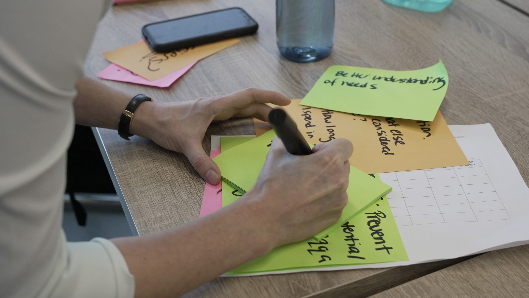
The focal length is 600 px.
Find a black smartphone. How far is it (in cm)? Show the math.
Pixel: (198, 29)
Edges: (145, 38), (254, 20)
Size in the image = sqrt((254 - 145)^2 + (38 - 20)^2) = 110 px
Real size: about 14.5 cm
Distance = focal length * real size / size in the image = 600 * 14.5 / 110 = 79.1 cm
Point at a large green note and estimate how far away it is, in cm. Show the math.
Pixel: (335, 246)
Edges: (227, 273), (400, 236)
Size in the image = sqrt((400 - 227)^2 + (273 - 236)^2) = 177 px
Real size: about 15.2 cm
Distance = focal length * real size / size in the image = 600 * 15.2 / 177 = 51.5 cm
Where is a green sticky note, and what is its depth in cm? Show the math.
Pixel: (254, 159)
Edges: (215, 158), (381, 196)
Size in the image = sqrt((381 - 215)^2 + (196 - 158)^2) = 170 px
Real size: about 16.4 cm
Distance = focal length * real size / size in the image = 600 * 16.4 / 170 = 57.9 cm
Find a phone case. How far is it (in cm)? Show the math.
Pixel: (199, 38)
Edges: (147, 43), (257, 26)
Size in the image = sqrt((257 - 147)^2 + (43 - 26)^2) = 111 px
Real size: about 14.3 cm
Distance = focal length * real size / size in the image = 600 * 14.3 / 111 = 77.3 cm
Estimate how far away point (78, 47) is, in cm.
40.9
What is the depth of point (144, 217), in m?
0.542
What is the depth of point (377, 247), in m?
0.511
